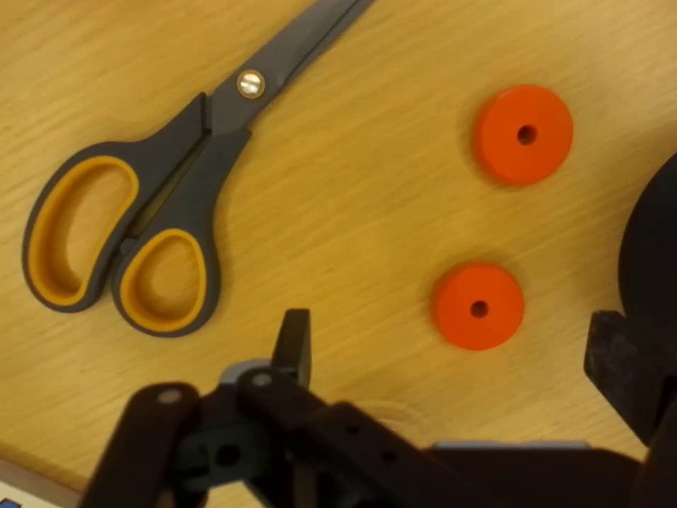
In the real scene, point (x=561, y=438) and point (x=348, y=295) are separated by 11.9 cm, point to point.
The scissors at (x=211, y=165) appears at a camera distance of 19.5 cm.
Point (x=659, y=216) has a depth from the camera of 19.4 cm.
